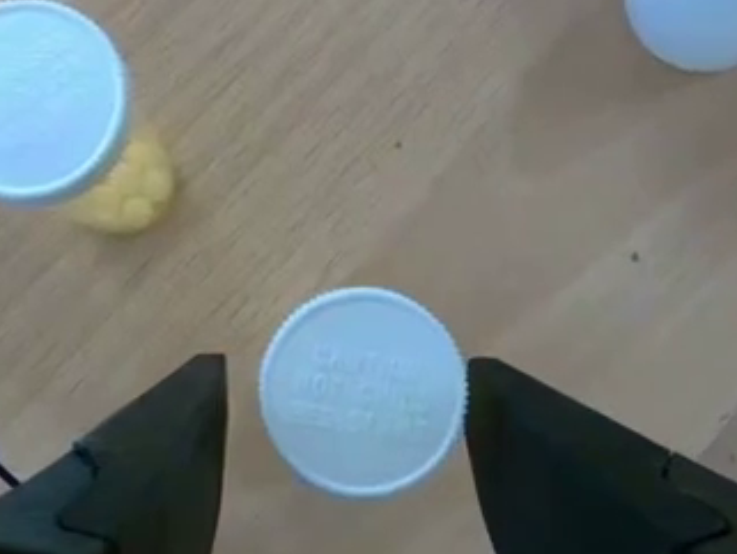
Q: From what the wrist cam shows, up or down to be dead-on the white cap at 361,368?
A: up
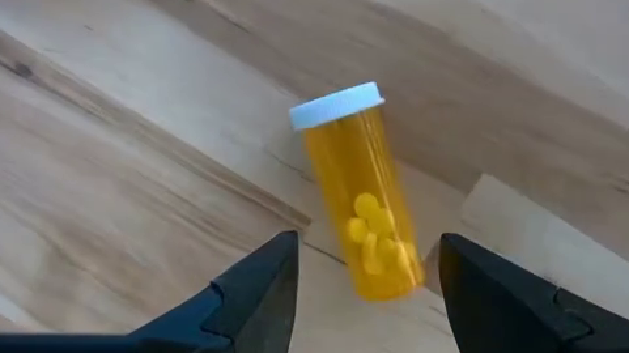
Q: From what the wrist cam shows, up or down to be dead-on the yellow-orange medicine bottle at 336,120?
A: up
